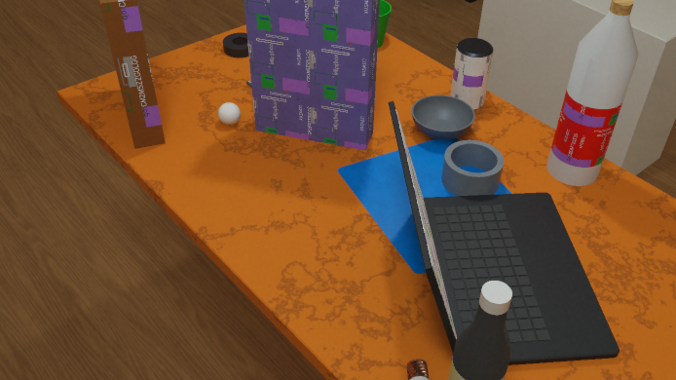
(1) At what distance from the camera does the bottle located at (478, 366) appear (inches)?
Solution: 28.0
(2) Work out which of the spot at pixel (138, 233) and the spot at pixel (524, 195) is closer to the camera.
Solution: spot at pixel (524, 195)
(3) Give the depth of the can located at (471, 71) relative to the camera. (in inches)
Solution: 49.3
(4) The spot at pixel (563, 109) further away than the spot at pixel (381, 5)? Write 1 for yes and 0 for no.
Solution: 0
(5) Which one's further back, the spot at pixel (589, 167) or the spot at pixel (597, 305)?
Solution: spot at pixel (589, 167)
